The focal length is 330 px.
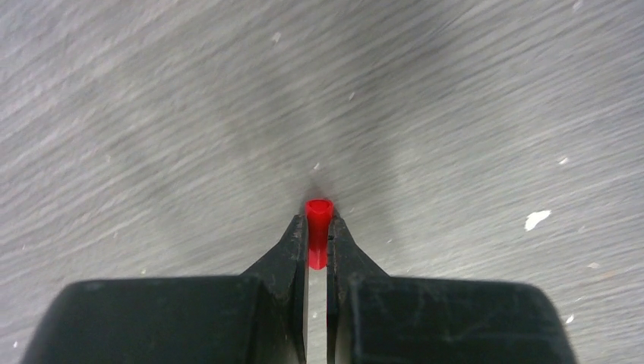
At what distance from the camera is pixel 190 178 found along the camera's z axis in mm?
149

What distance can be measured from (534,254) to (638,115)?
0.067 meters

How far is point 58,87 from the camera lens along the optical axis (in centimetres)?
13.8

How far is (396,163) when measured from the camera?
0.136m

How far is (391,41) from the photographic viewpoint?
11.7 cm

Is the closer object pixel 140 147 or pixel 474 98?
pixel 474 98

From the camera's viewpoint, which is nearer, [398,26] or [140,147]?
[398,26]

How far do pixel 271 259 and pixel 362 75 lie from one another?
7.6 centimetres

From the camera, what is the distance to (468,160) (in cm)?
13.3

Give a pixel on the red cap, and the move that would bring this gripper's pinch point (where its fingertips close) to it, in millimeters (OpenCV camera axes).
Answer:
(319,221), offset (1, -2, -13)

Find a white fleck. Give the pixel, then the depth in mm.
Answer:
(536, 220), 140 mm

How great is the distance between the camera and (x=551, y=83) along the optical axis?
118mm

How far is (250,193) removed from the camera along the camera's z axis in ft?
0.490

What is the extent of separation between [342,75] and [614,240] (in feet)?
0.450

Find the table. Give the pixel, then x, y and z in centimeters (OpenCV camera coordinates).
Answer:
(152, 114), at (-7.2, -3.0, 13.8)

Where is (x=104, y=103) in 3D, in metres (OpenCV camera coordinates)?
(-0.092, -0.034, 0.138)

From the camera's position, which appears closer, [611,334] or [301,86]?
[301,86]

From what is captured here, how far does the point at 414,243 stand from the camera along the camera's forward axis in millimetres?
152

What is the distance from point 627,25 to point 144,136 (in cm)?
18.5

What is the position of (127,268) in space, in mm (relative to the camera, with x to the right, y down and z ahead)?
(-106, 46, 177)
